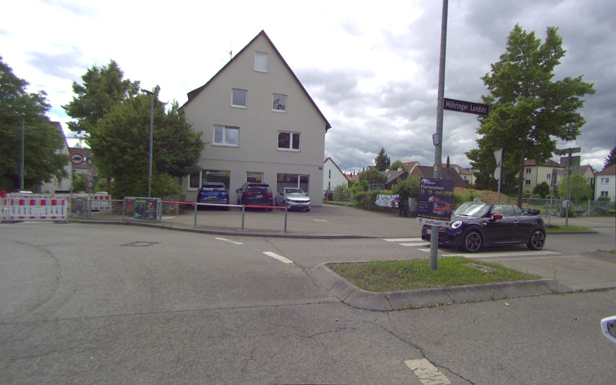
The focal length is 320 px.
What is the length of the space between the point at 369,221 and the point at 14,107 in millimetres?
48496

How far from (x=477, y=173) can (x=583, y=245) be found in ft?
254

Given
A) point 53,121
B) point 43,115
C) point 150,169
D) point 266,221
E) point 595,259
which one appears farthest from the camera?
point 53,121

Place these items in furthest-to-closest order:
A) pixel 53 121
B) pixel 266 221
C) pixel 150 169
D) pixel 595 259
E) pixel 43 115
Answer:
pixel 53 121 > pixel 43 115 > pixel 150 169 > pixel 266 221 > pixel 595 259

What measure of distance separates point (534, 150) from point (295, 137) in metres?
18.8

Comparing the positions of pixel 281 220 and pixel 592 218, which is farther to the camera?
pixel 592 218

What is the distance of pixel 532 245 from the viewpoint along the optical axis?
990 cm

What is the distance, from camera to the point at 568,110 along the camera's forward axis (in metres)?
14.1

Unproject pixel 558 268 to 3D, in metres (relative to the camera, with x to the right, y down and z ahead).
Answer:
(5.27, 1.50, 6.70)

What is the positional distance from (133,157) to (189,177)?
235 inches

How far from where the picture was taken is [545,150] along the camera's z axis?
16202mm

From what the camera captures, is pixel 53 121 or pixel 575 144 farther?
pixel 53 121

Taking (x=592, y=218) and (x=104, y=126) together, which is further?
(x=592, y=218)

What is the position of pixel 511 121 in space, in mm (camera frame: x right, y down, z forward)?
(9723, -3399, 15229)

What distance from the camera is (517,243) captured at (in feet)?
34.0

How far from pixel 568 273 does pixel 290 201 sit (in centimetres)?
1462

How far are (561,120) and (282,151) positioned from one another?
16.8 metres

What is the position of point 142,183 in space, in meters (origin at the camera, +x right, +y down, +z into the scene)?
(-8.70, -0.59, 16.43)

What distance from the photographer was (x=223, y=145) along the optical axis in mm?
22832

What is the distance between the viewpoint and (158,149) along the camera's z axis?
16965 mm

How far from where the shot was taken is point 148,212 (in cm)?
1327

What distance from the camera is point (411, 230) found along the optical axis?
12.6 meters

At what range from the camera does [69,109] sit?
24887mm
